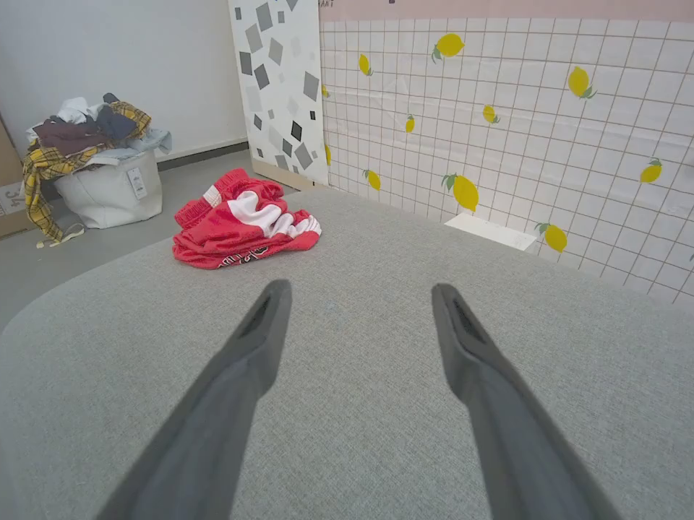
The z-distance from the camera to the garment located at (239,227) is forty-one centimetres.
The real-world distance between the surface at (243,22) and the surface at (233,198) is approximately one hundred twenty-six centimetres.
For the surface at (136,446) versus the surface at (273,19), closer to the camera is the surface at (136,446).
From the lens, the surface at (243,22) is about one hundred thirty-four centimetres away.
Measured from the camera, the farther of the surface at (140,50) and the surface at (610,388) is the surface at (140,50).
